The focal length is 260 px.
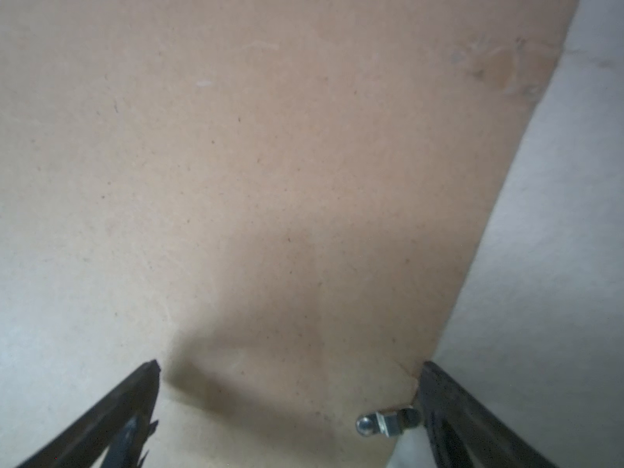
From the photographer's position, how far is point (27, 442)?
9.6 cm

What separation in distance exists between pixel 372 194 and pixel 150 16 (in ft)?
0.409

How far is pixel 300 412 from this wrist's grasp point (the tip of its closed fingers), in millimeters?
15

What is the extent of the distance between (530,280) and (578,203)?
28 mm

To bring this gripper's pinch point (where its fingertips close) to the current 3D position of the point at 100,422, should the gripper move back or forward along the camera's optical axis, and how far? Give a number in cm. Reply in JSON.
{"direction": "back", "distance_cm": 3.2}

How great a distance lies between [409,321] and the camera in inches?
3.99

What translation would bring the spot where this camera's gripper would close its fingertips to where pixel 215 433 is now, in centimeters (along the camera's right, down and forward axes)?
(-2.7, 2.3, 0.4)

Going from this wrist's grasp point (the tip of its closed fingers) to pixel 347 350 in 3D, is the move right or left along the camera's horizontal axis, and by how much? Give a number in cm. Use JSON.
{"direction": "right", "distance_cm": 2.3}

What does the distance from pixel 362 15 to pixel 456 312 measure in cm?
11.6

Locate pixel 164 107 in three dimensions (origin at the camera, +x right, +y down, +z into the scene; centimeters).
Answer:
(-6.4, -5.1, 10.7)

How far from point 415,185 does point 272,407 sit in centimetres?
9.6

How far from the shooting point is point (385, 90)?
0.108 m

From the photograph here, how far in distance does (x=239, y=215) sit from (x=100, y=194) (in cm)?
6.2

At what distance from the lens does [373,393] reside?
9.9 centimetres

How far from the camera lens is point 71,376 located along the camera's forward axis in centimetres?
9.8

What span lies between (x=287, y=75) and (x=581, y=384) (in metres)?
0.137

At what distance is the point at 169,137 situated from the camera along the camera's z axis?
0.348 feet

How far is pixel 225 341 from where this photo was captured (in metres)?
0.101

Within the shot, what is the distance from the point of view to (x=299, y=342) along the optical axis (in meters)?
0.101

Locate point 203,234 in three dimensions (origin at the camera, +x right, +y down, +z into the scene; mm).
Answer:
(-44, 0, 103)

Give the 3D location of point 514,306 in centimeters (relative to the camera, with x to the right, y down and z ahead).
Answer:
(6.8, 2.3, 9.6)

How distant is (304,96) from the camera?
10.7cm
